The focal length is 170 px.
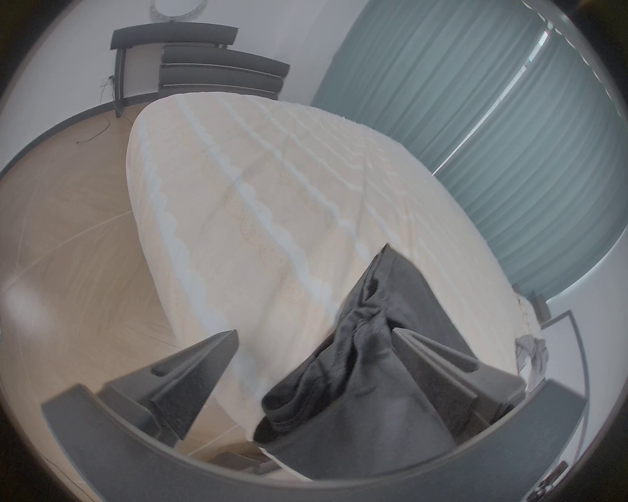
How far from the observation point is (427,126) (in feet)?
3.60

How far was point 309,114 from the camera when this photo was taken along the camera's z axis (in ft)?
1.23

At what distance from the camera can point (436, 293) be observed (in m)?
0.21

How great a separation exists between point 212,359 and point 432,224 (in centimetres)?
44.3

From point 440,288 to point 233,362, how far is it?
27.8cm

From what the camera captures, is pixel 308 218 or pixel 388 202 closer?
pixel 308 218

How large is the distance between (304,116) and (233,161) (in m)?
0.30

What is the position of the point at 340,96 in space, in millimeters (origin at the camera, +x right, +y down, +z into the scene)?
(308, -1725, 1466)

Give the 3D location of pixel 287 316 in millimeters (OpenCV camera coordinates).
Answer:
(-18, 44, 110)

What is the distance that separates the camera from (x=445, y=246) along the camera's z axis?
0.32m

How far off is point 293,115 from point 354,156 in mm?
169

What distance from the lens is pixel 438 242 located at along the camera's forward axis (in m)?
0.31

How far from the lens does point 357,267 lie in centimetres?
16.3

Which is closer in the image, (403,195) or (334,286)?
(334,286)

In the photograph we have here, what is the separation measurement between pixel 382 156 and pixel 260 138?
405 mm

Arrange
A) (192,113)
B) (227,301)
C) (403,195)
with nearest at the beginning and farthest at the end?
(227,301) < (192,113) < (403,195)

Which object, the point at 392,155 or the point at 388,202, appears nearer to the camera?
the point at 388,202

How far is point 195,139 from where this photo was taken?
156 millimetres

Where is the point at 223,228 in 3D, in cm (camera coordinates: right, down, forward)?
(-6.9, -1.7, 12.0)

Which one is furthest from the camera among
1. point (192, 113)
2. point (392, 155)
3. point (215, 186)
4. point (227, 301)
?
point (392, 155)

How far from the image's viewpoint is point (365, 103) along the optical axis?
1.35 metres

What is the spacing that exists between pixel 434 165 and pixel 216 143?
1696 mm

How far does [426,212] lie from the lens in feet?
1.20
